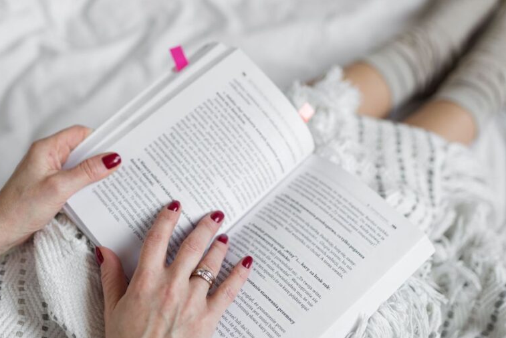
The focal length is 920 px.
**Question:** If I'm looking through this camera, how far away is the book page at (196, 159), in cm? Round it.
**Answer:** Approximately 77 cm

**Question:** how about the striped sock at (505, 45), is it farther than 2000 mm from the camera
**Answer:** No

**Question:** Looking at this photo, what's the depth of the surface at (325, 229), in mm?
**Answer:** Approximately 762 mm

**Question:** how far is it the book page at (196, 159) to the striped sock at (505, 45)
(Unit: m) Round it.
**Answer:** Approximately 0.46 m

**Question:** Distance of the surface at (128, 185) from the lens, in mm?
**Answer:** Approximately 761 mm

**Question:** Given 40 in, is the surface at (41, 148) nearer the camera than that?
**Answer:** Yes

